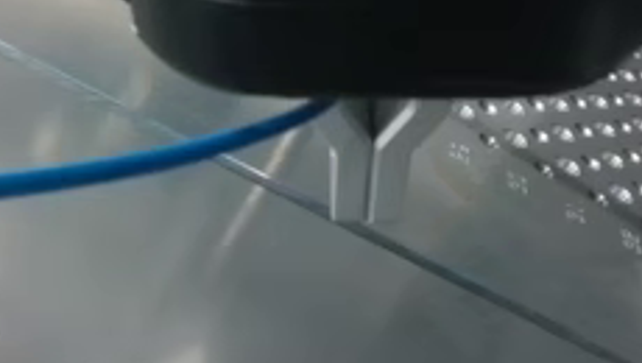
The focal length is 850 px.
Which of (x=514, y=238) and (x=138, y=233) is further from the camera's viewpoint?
(x=514, y=238)

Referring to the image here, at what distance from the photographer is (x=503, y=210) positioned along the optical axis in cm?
23.7

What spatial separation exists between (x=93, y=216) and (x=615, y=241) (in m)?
0.161

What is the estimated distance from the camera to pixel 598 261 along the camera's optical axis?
0.796 ft

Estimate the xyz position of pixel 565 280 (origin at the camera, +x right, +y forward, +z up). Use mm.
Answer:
(65, 227, -26)

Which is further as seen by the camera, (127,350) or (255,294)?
(255,294)

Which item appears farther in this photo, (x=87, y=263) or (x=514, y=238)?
(x=514, y=238)

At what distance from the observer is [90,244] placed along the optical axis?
0.157 metres

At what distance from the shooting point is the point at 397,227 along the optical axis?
0.208 m

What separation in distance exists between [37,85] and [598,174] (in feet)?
0.601

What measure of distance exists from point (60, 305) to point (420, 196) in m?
0.107

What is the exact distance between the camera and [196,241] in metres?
0.172

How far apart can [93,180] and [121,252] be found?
0.060 feet

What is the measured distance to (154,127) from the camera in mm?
191

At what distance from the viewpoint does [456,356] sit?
18.5 cm

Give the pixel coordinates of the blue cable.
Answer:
[12,180]

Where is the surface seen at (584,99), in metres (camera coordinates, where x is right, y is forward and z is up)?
(0.100, 0.322, 0.031)

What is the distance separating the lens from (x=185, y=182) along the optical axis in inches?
7.17
